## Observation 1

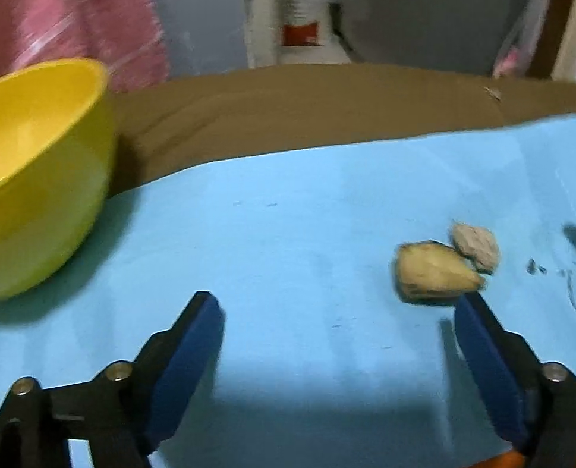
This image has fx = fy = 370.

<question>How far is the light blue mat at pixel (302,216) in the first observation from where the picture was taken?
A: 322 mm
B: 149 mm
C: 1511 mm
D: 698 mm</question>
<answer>B</answer>
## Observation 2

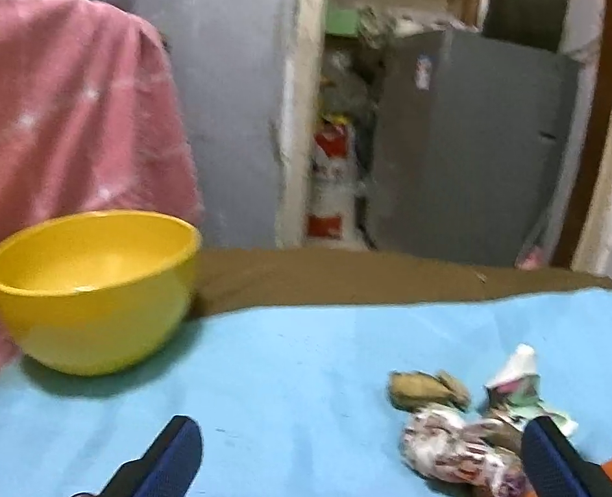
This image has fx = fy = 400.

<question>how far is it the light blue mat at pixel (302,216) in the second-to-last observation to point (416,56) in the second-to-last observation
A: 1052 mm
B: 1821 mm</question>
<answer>A</answer>
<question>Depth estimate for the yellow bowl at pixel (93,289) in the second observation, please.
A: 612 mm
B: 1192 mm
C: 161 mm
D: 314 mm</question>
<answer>C</answer>
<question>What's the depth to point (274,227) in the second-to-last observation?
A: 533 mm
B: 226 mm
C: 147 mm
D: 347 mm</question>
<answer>C</answer>
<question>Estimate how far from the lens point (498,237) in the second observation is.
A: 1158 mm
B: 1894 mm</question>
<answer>A</answer>
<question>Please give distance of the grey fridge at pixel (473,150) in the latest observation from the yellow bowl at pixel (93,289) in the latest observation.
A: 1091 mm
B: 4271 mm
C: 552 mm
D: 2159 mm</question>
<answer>A</answer>
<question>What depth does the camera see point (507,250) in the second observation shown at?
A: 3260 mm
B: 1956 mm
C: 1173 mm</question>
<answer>C</answer>
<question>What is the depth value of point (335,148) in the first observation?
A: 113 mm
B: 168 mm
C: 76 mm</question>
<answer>B</answer>
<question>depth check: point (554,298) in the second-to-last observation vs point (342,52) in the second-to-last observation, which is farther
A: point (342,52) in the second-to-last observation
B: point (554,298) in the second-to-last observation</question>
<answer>A</answer>
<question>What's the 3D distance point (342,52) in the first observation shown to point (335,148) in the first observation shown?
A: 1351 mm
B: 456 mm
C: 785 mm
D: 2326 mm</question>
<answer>A</answer>
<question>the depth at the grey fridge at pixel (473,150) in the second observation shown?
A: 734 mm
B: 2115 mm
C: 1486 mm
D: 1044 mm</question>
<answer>D</answer>
